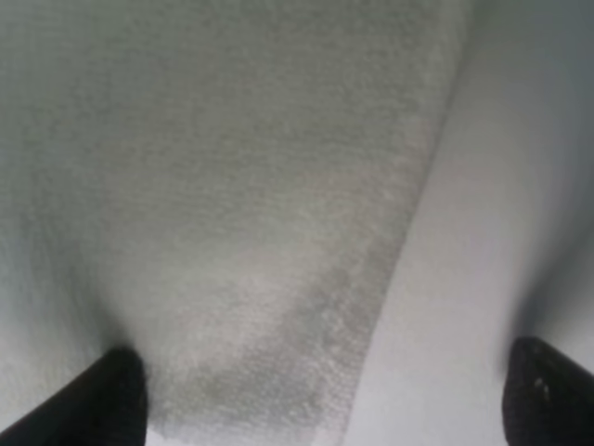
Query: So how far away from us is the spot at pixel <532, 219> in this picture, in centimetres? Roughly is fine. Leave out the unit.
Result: 11
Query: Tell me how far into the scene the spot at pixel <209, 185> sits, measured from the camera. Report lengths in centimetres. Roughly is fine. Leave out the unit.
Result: 10
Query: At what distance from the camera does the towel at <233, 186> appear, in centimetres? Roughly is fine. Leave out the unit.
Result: 10
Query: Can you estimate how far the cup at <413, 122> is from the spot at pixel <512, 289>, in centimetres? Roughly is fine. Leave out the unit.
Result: Cup not found.
